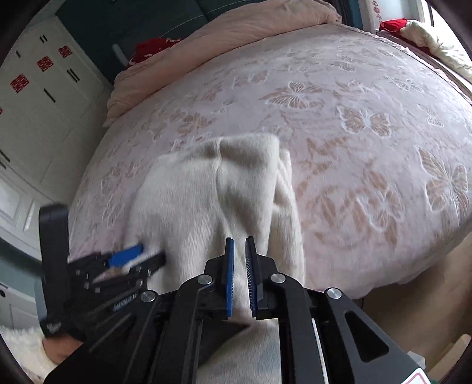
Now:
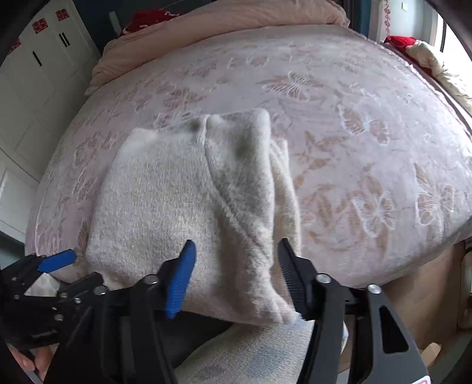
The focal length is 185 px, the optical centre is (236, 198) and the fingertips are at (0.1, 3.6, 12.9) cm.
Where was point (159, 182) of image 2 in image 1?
[177, 204]
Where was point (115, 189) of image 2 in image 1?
[142, 213]
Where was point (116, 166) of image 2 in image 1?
[142, 191]
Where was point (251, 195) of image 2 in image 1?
[252, 212]
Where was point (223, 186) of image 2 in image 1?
[227, 206]
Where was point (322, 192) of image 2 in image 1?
[326, 194]
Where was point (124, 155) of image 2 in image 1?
[149, 181]
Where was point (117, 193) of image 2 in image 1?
[145, 216]
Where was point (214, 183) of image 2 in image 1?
[221, 204]
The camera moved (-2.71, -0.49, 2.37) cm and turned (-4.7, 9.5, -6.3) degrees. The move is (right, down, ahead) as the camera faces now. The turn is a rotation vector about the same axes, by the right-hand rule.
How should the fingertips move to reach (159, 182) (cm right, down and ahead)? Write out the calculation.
In image 1: (177, 204)
Lens distortion: too large to triangulate
Depth ~ 18.7 cm
Right of the camera ~ -8.4 cm
Down from the camera ~ -1.7 cm
From the fingertips = (right, down, depth) - fingertips = (-8.4, -1.7, 18.7) - (0.1, 3.6, 12.9) = (-8.5, -5.3, 5.8) cm
Between the fingers? no
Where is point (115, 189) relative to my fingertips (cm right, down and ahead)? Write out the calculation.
In image 1: (142, 213)
Lens distortion: too large to triangulate
Depth ~ 18.9 cm
Right of the camera ~ -14.8 cm
Down from the camera ~ -1.0 cm
From the fingertips = (right, down, depth) - fingertips = (-14.8, -1.0, 18.9) - (0.1, 3.6, 12.9) = (-14.9, -4.6, 6.0) cm
Between the fingers? no
